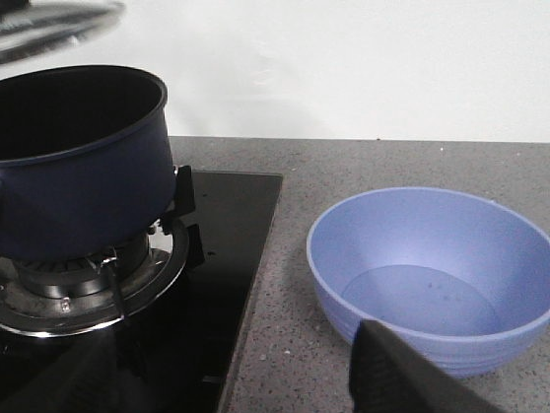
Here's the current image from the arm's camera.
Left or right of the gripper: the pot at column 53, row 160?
left
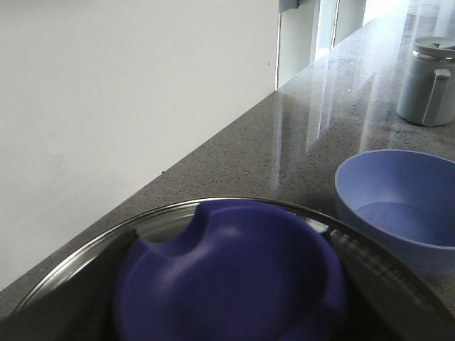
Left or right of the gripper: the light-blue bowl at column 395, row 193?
right
